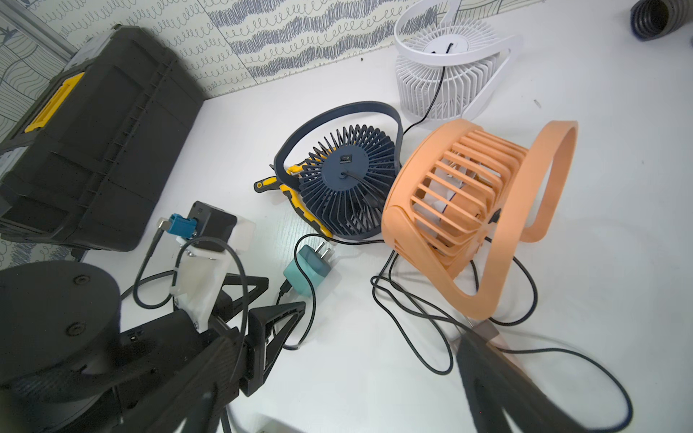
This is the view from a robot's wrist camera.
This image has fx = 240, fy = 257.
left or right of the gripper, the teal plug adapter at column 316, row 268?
Pretty sure it's left.
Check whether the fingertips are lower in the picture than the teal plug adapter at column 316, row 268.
Yes.
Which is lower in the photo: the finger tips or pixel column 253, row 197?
In the photo, the finger tips appear lower than pixel column 253, row 197.
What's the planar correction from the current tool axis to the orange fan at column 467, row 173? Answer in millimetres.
You'd move 91 mm to the right and 31 mm up.
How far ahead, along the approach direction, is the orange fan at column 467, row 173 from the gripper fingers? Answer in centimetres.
About 11.2 cm along the axis.
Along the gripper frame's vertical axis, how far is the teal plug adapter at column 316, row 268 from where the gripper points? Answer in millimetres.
You'd move 102 mm down.
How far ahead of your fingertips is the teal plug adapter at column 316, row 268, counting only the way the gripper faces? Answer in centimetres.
Looks like 17.4 cm.
